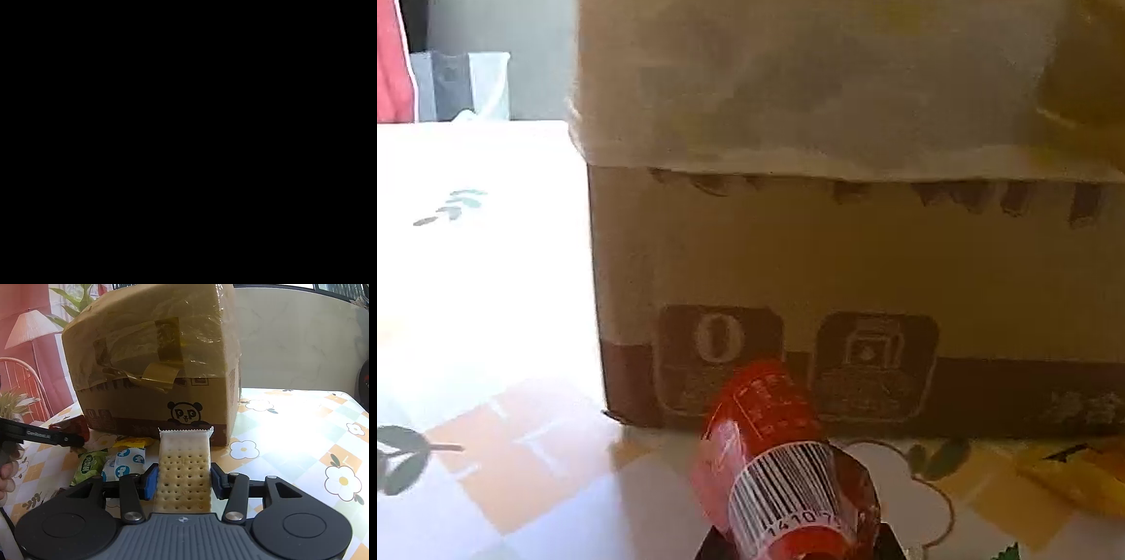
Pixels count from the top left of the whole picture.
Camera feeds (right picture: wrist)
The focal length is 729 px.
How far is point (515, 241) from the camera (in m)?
0.309
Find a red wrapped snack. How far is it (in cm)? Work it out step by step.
Position in the image: (788, 497)
Edge pixels: (730, 541), (863, 468)
Size in the image = √((863 - 730)² + (541 - 468)²) = 152 px
Actual size ≈ 2.9 cm
Distance from the camera = focal length × actual size / size in the image = 729 × 2.9 / 152 = 13.9 cm
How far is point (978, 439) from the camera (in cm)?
24.0
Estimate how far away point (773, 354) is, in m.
0.206
